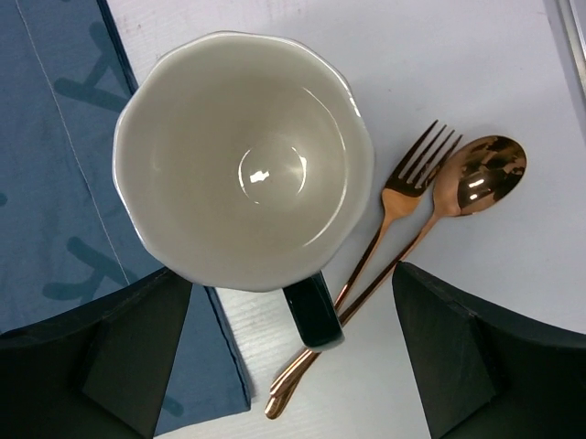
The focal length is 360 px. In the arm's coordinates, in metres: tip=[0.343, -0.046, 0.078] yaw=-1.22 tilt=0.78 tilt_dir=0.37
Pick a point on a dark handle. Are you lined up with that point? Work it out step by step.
Dark handle: pixel (308, 296)
Going straight down, the gripper lands at: (290, 268)
Gap right in the image ≈ 0.008 m
Gap up in the image ≈ -0.008 m
Image right, in the arm's axes = (cos(yaw), sin(yaw)) = (cos(-1.22), sin(-1.22)) = (0.344, -0.939)
Image up, in the arm's axes = (-sin(yaw), cos(yaw)) = (0.939, 0.344)
Move = gap right * image right + gap up * image up = 0.008 * (0.344, -0.939) + (-0.008) * (0.939, 0.344) = (-0.005, -0.010) m
New position = tip + move = (0.343, -0.046) + (-0.005, -0.010) = (0.338, -0.056) m
Distance to move = sqrt((-0.005)^2 + (-0.010)^2) = 0.011 m
Lined up (within 0.02 m)? 0.011 < 0.02, so yes
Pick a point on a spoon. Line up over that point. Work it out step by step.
Spoon: pixel (487, 168)
Going straight down, the gripper lands at: (290, 268)
Gap right in the image ≈ 0.105 m
Gap up in the image ≈ 0.043 m
Image right, in the arm's axes = (cos(yaw), sin(yaw)) = (cos(-1.22), sin(-1.22)) = (0.344, -0.939)
Image up, in the arm's axes = (-sin(yaw), cos(yaw)) = (0.939, 0.344)
Move = gap right * image right + gap up * image up = 0.105 * (0.344, -0.939) + 0.043 * (0.939, 0.344) = (0.076, -0.084) m
New position = tip + move = (0.343, -0.046) + (0.076, -0.084) = (0.419, -0.130) m
Distance to move = sqrt(0.076^2 + (-0.084)^2) = 0.113 m
Already lined up (within 0.02 m)? 0.113 >= 0.02, so no
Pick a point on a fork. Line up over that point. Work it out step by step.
Fork: pixel (404, 189)
Going straight down, the gripper lands at: (290, 268)
Gap right in the image ≈ 0.066 m
Gap up in the image ≈ 0.032 m
Image right, in the arm's axes = (cos(yaw), sin(yaw)) = (cos(-1.22), sin(-1.22)) = (0.344, -0.939)
Image up, in the arm's axes = (-sin(yaw), cos(yaw)) = (0.939, 0.344)
Move = gap right * image right + gap up * image up = 0.066 * (0.344, -0.939) + 0.032 * (0.939, 0.344) = (0.053, -0.051) m
New position = tip + move = (0.343, -0.046) + (0.053, -0.051) = (0.396, -0.097) m
Distance to move = sqrt(0.053^2 + (-0.051)^2) = 0.074 m
Already lined up (within 0.02 m)? 0.074 >= 0.02, so no
